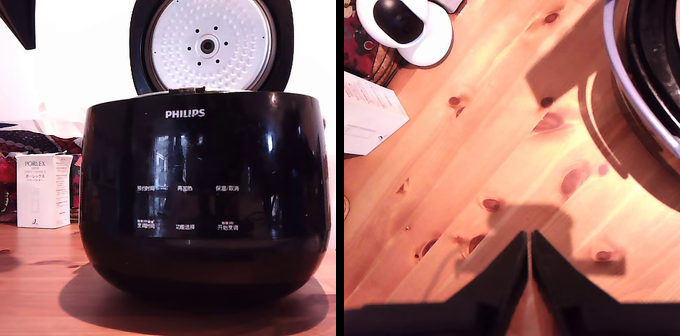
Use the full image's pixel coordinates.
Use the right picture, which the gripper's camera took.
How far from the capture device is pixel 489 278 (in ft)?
0.300

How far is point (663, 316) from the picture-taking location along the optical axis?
5.4 cm

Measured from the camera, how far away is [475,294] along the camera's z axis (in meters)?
0.084

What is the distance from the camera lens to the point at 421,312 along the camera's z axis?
0.187ft

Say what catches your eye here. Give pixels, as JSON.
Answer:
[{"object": "silver handle", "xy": [640, 99]}]

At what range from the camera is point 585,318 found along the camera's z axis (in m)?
0.054
